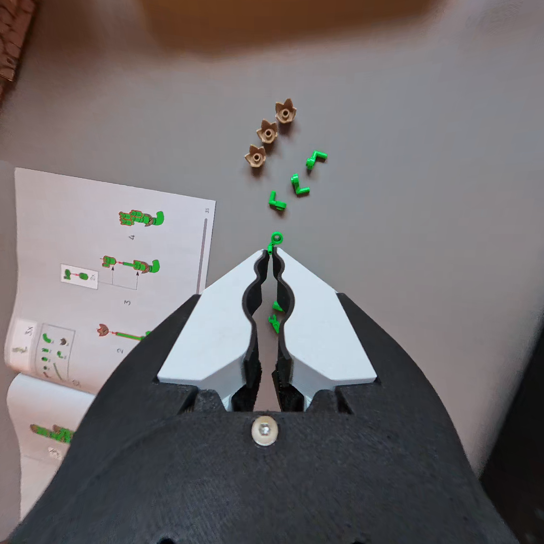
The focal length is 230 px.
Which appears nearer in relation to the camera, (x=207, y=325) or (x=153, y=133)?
(x=207, y=325)

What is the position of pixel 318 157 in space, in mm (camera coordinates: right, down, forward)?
(32, -79, 158)

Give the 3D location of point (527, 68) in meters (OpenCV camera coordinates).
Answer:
(0.150, -0.119, 0.134)

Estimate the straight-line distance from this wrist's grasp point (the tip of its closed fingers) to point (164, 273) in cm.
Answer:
9.5

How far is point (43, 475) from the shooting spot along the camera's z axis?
24.0 cm

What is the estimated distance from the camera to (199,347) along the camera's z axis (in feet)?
0.242

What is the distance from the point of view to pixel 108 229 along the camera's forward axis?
7.39 inches

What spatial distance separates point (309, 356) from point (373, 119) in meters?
0.159

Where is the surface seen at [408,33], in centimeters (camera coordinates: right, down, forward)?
(8.3, -14.6, 13.9)

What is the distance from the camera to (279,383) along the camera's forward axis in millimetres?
186

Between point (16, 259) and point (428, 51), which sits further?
point (16, 259)

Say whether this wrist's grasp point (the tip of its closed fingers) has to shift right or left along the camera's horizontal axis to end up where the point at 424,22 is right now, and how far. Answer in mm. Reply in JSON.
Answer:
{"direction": "right", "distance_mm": 92}

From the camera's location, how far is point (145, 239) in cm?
18.5

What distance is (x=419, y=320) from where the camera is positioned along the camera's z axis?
0.545 feet

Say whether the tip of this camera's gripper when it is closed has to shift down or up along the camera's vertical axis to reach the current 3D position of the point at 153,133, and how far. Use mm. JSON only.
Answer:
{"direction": "up", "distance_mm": 89}

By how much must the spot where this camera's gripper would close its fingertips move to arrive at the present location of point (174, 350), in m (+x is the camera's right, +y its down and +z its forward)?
(-0.031, 0.039, -0.080)

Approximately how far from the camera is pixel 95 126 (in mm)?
175

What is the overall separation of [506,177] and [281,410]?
8.98 inches

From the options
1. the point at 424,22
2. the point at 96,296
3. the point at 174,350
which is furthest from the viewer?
the point at 96,296

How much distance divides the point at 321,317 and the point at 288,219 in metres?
0.100

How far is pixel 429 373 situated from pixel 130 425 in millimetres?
196

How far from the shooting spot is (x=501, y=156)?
14.3 cm

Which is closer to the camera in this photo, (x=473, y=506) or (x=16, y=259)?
(x=473, y=506)

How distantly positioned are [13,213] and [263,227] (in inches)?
8.61

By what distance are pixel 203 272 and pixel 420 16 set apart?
216 millimetres

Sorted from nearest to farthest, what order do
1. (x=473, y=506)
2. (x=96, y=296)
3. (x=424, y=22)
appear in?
1. (x=473, y=506)
2. (x=424, y=22)
3. (x=96, y=296)

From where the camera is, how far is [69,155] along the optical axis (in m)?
0.182
